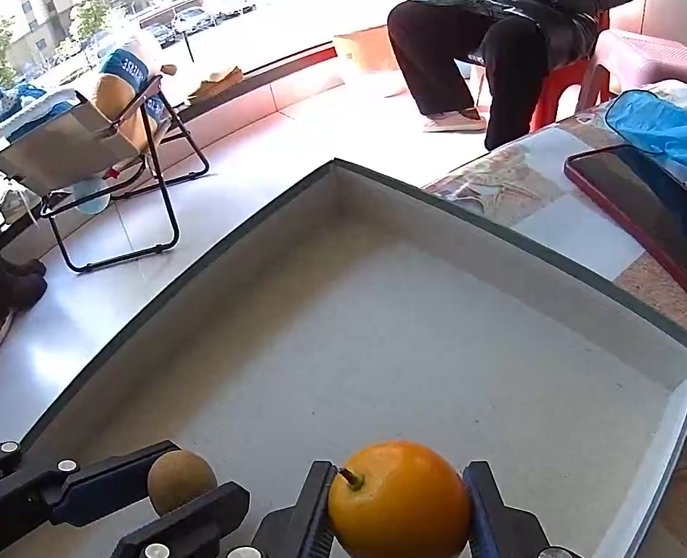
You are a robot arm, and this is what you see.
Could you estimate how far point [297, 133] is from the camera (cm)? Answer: 157.5 centimeters
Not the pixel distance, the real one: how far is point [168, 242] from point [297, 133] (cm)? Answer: 62.1 centimeters
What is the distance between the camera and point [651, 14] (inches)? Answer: 42.1 inches
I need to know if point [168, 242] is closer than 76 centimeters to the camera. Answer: no
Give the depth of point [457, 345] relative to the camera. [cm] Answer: 19.0 centimeters
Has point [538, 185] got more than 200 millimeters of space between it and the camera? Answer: yes
